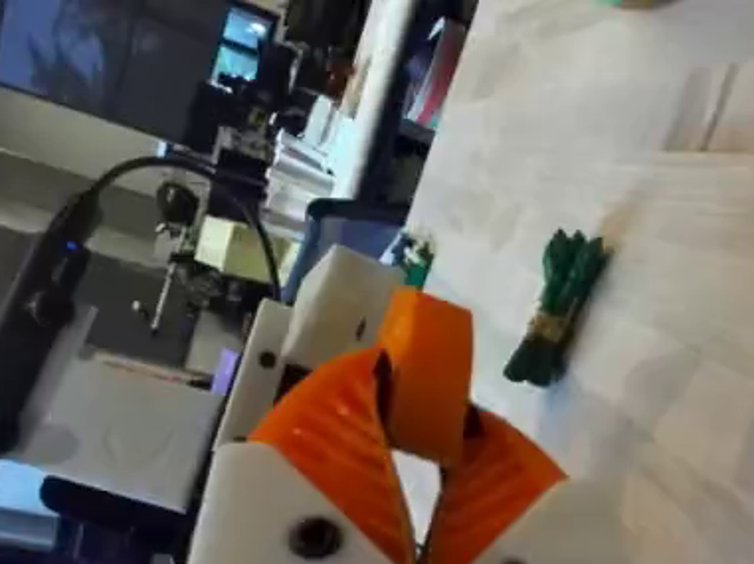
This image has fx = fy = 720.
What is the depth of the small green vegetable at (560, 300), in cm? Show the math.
Physical span ≈ 9.6 cm
Endpoints: (533, 384), (583, 233)
Apparent span = √((583 - 533)² + (384 - 233)²) = 159 px
Depth = focal length × physical span / apparent span = 720 × 9.6 / 159 = 43.5 cm
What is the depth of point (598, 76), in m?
0.503
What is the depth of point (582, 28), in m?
0.553
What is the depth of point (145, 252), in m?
7.790
